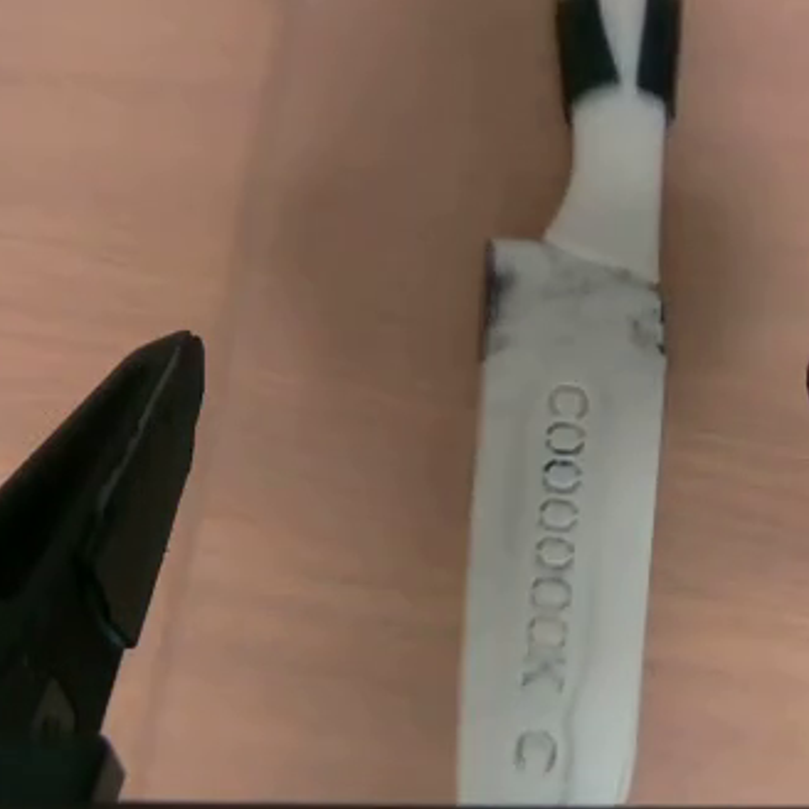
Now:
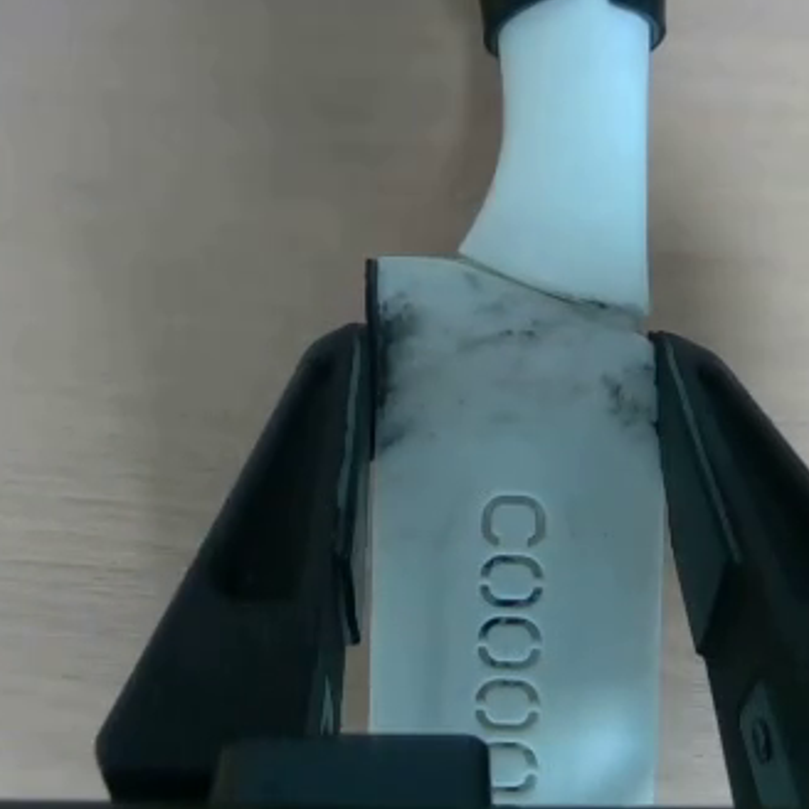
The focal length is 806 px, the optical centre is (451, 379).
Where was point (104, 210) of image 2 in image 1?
[337, 182]
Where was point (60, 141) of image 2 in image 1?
[310, 132]
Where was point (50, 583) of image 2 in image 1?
[280, 437]
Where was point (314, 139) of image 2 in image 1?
[490, 141]
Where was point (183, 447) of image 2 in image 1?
[379, 352]
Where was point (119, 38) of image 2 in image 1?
[357, 62]
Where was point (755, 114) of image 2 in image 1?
out of view
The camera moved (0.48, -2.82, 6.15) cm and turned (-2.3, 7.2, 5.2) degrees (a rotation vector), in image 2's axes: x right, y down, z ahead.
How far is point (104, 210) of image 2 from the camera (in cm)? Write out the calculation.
Same point in image 1: (337, 182)
Lens distortion: small
Without the rotation = (337, 182) rotated by (2.3, -7.2, -5.2) degrees = (210, 158)
Parallax in x = 210 - 104 = 106 px
Pixels from centre = 210 - 451 = -241 px
Depth = (focal length · move right - pixels from centre · move ahead) / parallax = (806 · 0.48 - (-241) · 6.15) / 106 = (386.88 - (-1482.15)) / 106 = 1869.03 / 106 = 17.6 cm
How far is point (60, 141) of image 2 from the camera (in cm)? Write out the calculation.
Same point in image 1: (310, 132)
Lens distortion: small
Without the rotation = (310, 132) rotated by (2.3, -7.2, -5.2) degrees = (175, 107)
Parallax in x = 175 - 60 = 115 px
Pixels from centre = 175 - 451 = -276 px
Depth = (focal length · move right - pixels from centre · move ahead) / parallax = (806 · 0.48 - (-276) · 6.15) / 115 = (386.88 - (-1697.4)) / 115 = 2084.28 / 115 = 18.1 cm
